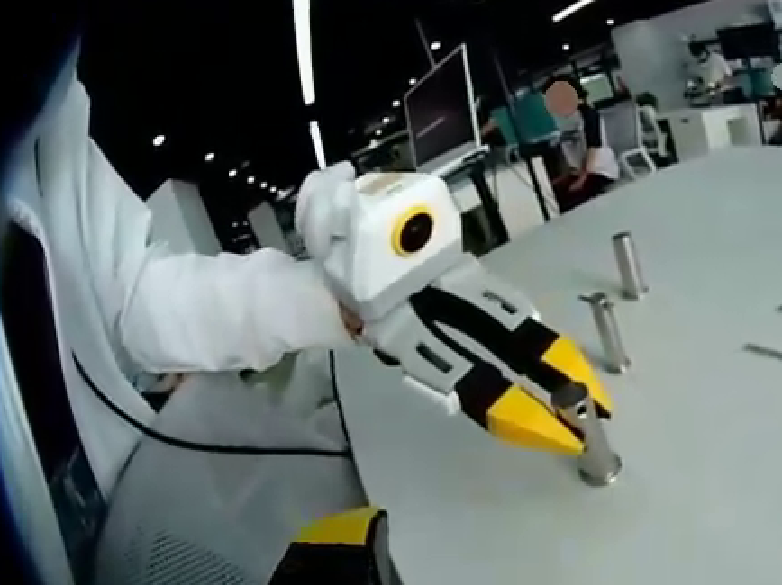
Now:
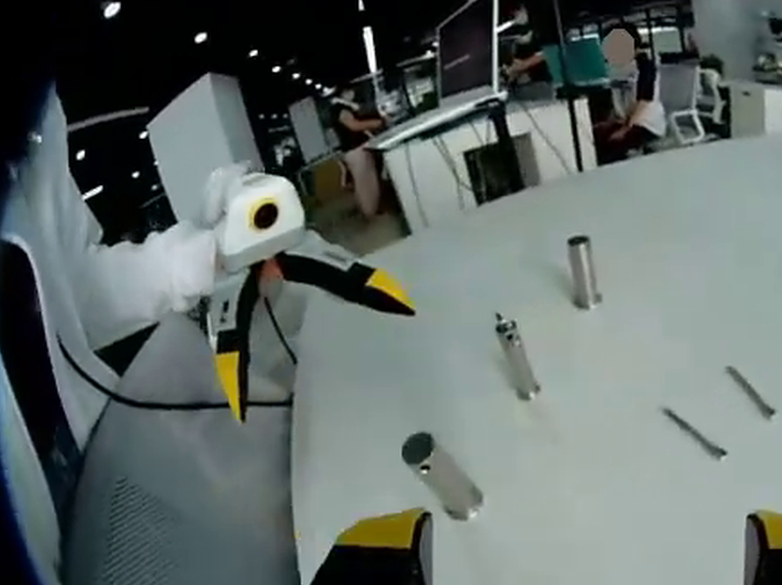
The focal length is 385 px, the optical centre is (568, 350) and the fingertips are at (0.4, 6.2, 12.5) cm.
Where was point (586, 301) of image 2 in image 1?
[635, 292]
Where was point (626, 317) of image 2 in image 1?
[676, 295]
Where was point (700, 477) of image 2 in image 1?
out of view
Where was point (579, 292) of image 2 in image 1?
[627, 285]
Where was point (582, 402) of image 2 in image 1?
[673, 360]
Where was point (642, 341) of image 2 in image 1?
[699, 307]
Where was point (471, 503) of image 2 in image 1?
[611, 468]
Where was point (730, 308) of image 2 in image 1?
[759, 269]
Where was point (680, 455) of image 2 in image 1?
[774, 372]
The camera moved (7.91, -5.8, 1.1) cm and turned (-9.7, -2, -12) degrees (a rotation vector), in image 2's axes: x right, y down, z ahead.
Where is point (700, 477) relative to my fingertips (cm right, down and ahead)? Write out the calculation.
Match in image 1: out of view, so can't triangulate
Depth ≈ 20.6 cm
Right of the camera ≈ 7.7 cm
Down from the camera ≈ 7.4 cm
Offset = (right, down, depth) - fingertips = (7.7, 7.4, 20.6) - (0.4, 6.2, 12.5) = (7.3, 1.2, 8.1) cm
Would the fingertips close on that exact spot? no
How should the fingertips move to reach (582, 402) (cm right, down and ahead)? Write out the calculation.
Match in image 1: (673, 360)
Lens distortion: small
Corrected for the turn = (673, 360) rotated by (9.7, 2, 12) degrees = (691, 318)
Disparity in x = 691 - 582 = 109 px
Pixels from centre = 691 - 568 = 123 px
Depth = (focal length × move right - pixels from centre × move ahead) / disparity = (385 × 7.91 - 123 × 1.1) / 109 = (3045.35 - 135.3) / 109 = 2910.05 / 109 = 26.7 cm
Right of the camera = (x - centre x) × depth / focal length = (582 - 568) × 26.7 / 385 = 1.0 cm
Down from the camera = (y - centre y) × depth / focal length = (402 - 350) × 26.7 / 385 = 3.6 cm
Offset = (right, down, depth) - fingertips = (1.0, 3.6, 26.7) - (0.4, 6.2, 12.5) = (0.6, -2.6, 14.2) cm
Would the fingertips close on that exact spot? no
